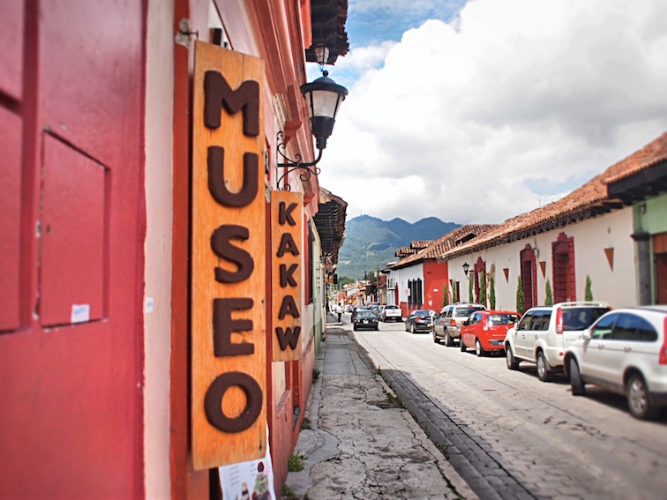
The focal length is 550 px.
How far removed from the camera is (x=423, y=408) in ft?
28.6

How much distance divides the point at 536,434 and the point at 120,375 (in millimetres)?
1411

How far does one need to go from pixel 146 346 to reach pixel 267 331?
8.69ft

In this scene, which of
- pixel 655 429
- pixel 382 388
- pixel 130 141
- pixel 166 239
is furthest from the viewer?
pixel 382 388

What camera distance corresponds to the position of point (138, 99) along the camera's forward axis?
211cm

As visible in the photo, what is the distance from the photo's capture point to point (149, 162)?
226cm

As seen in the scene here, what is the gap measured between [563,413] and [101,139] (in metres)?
1.66

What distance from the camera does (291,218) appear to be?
198 inches

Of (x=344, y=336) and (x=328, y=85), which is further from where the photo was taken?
(x=344, y=336)

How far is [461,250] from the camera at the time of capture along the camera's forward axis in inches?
97.3

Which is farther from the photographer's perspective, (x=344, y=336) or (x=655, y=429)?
(x=344, y=336)

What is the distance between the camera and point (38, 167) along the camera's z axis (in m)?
1.36

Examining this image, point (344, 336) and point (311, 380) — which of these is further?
point (344, 336)

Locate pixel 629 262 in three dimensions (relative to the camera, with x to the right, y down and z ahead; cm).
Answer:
(64, 3, 118)

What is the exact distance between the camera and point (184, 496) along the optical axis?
2.49 meters

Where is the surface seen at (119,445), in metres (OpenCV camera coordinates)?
(-0.74, 0.68, 1.90)

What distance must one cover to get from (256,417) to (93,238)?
1.28 metres

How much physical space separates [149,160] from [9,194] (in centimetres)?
106

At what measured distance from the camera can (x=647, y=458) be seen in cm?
122

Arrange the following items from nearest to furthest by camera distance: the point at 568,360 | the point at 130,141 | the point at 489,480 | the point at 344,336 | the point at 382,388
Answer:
the point at 568,360 < the point at 130,141 < the point at 489,480 < the point at 382,388 < the point at 344,336

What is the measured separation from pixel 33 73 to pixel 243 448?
1853 mm

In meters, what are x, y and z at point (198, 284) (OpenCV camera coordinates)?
(-0.62, 0.16, 2.51)

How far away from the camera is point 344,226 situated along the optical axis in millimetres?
16844
